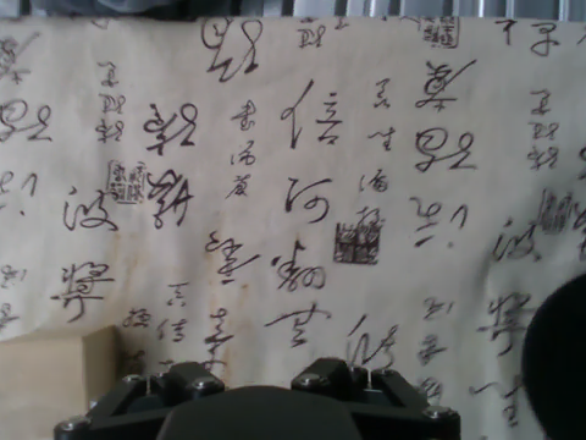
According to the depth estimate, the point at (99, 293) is 392 millimetres from the camera.
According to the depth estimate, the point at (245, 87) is 396 millimetres from the camera.
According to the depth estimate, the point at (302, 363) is 391 millimetres from the camera.
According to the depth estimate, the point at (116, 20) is 389 millimetres from the camera.
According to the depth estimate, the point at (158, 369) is 389 millimetres from the camera.
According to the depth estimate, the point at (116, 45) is 391 millimetres from the camera.
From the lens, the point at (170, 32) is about 388 millimetres away.
